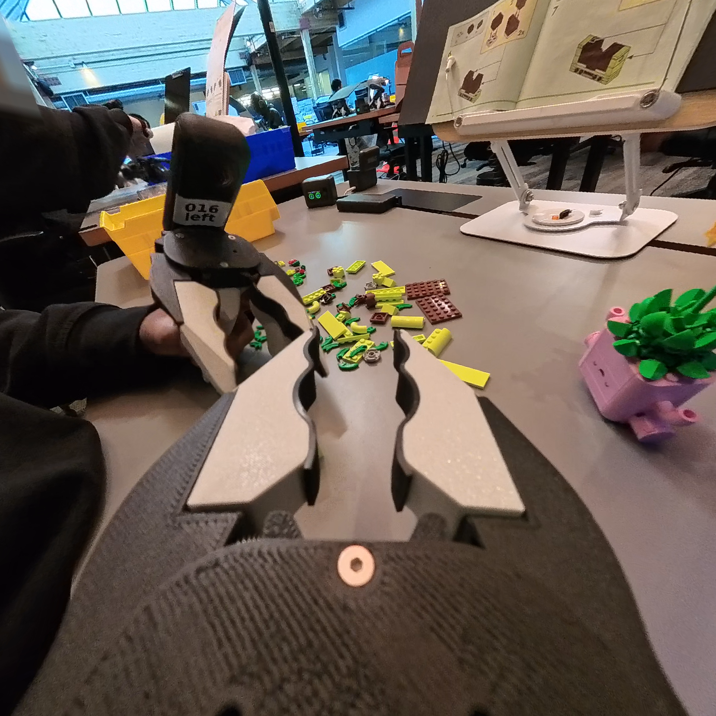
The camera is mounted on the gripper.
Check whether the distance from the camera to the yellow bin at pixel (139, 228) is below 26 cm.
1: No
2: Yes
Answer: 1
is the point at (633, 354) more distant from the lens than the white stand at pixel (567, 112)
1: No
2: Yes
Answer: 1
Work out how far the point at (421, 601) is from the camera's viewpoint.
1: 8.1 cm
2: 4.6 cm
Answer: 2
